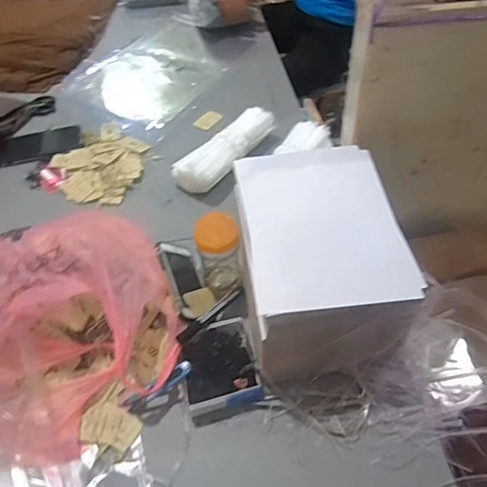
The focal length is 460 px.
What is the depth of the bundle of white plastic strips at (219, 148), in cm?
91.6
